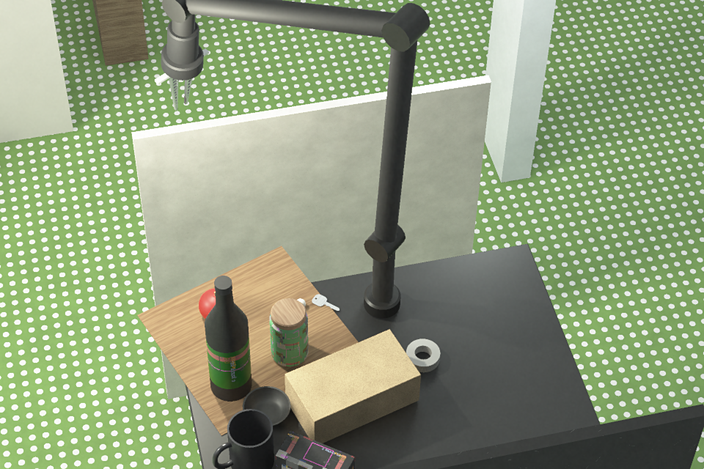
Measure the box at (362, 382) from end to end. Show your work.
Actual size: about 22.8 cm
Edges: (294, 412), (411, 362)
Size in the image = sqrt((411 - 294)^2 + (412 - 362)^2) = 127 px
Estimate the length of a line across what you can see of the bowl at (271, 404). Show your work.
Actual size: about 8.2 cm
Edges: (249, 393), (288, 413)
Size in the image = sqrt((288 - 249)^2 + (413 - 393)^2) = 44 px
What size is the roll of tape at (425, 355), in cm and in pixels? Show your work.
Actual size: about 6.6 cm
Edges: (415, 340), (434, 368)
Size in the image = sqrt((434 - 415)^2 + (368 - 340)^2) = 34 px
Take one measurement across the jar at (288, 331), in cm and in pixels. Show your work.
Actual size: about 6.7 cm
Edges: (270, 332), (307, 331)
Size in the image = sqrt((307 - 270)^2 + (332 - 331)^2) = 37 px
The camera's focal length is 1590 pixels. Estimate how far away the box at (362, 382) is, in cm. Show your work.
Distance = focal length * actual size / size in the image = 1590 * 22.8 / 127 = 285.4 cm
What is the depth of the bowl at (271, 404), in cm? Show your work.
Distance = focal length * actual size / size in the image = 1590 * 8.2 / 44 = 296.3 cm
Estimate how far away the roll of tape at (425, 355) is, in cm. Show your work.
Distance = focal length * actual size / size in the image = 1590 * 6.6 / 34 = 308.6 cm
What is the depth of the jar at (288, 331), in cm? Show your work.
Distance = focal length * actual size / size in the image = 1590 * 6.7 / 37 = 287.9 cm
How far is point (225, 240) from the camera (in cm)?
342.6
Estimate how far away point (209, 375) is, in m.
2.92
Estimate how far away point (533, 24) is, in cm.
385.3
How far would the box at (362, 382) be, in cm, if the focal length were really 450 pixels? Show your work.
Distance = focal length * actual size / size in the image = 450 * 22.8 / 127 = 80.8 cm
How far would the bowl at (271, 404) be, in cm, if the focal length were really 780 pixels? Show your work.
Distance = focal length * actual size / size in the image = 780 * 8.2 / 44 = 145.4 cm
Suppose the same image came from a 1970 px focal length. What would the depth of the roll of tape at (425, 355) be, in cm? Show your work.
Distance = focal length * actual size / size in the image = 1970 * 6.6 / 34 = 382.4 cm
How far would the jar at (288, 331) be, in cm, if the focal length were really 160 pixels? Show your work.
Distance = focal length * actual size / size in the image = 160 * 6.7 / 37 = 29.0 cm
